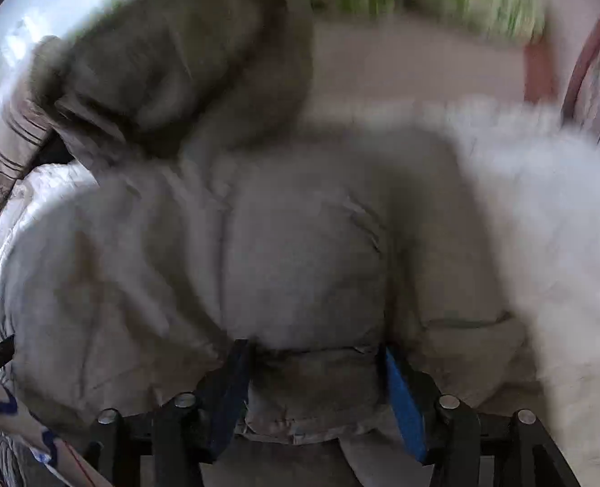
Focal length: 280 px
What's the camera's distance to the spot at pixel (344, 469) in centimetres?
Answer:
8.9 cm
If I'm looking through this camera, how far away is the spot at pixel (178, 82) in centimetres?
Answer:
17.9 cm
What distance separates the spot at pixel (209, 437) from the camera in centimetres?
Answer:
5.9 cm
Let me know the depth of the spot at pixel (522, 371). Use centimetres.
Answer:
9.4 cm
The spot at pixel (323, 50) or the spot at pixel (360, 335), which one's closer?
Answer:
the spot at pixel (360, 335)
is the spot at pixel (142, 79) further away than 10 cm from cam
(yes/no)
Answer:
yes
